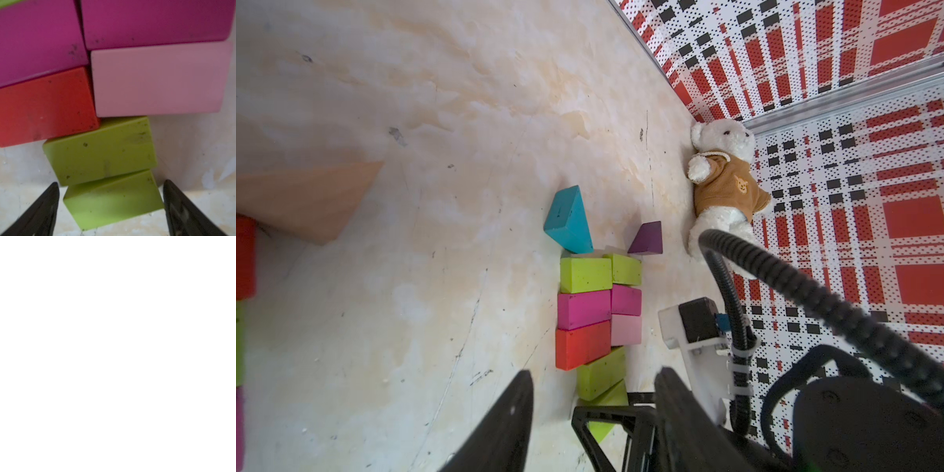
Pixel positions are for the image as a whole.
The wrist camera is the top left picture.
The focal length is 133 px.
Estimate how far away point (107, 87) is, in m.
0.065
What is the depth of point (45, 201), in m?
0.080
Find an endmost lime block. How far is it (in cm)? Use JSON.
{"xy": [112, 200], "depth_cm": 8.4}
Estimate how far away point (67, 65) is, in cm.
6.2
